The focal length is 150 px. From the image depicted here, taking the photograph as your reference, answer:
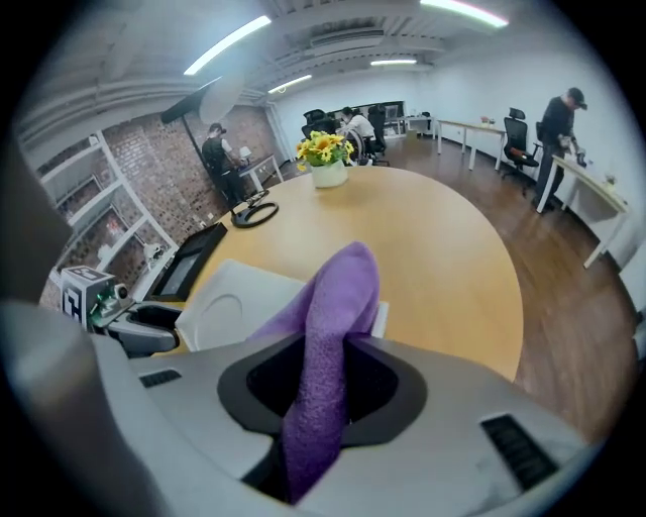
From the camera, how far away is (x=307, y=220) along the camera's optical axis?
39.0 cm

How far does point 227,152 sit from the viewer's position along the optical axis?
1.952 metres

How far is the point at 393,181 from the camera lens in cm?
42.5

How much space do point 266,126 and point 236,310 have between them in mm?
6325

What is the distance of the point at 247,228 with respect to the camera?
46.8cm

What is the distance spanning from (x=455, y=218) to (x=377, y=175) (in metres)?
0.321

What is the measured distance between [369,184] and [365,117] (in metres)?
2.658

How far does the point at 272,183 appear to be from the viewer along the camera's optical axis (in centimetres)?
360.8

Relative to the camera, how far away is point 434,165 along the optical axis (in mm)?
2159

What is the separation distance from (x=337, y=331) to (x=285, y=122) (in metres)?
6.188

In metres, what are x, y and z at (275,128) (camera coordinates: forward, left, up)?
(4.284, 1.690, 4.386)

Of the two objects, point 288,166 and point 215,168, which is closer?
point 215,168

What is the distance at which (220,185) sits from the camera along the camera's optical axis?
6.995 ft

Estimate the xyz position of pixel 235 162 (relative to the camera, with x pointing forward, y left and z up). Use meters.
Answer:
(2.177, 1.517, 1.594)

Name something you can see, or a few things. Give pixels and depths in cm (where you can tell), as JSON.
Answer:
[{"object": "tray", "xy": [237, 302]}, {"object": "cloth", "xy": [328, 324], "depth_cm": 9.0}]

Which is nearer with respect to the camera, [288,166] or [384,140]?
[384,140]

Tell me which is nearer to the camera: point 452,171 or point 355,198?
point 355,198

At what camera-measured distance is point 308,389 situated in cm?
7.7
